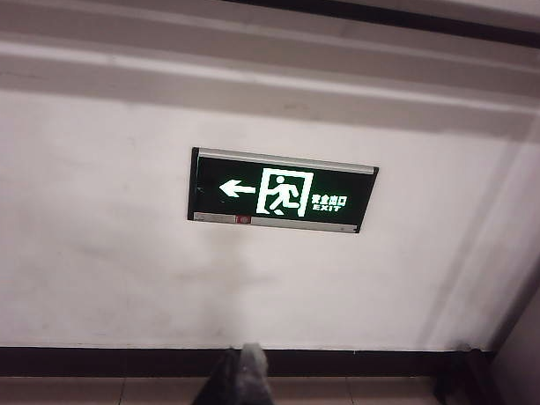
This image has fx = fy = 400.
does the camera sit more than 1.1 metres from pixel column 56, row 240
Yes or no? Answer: No.
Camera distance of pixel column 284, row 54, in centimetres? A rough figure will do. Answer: The depth is 51 centimetres.
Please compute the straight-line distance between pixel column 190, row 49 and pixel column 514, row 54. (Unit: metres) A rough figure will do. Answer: Looks like 0.44 metres.
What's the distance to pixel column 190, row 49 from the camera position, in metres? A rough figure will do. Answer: That's 0.49 metres.
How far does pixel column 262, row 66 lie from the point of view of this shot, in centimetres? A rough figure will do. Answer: Roughly 52 centimetres.
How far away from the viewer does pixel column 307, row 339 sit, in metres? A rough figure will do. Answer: It's about 0.79 metres away.
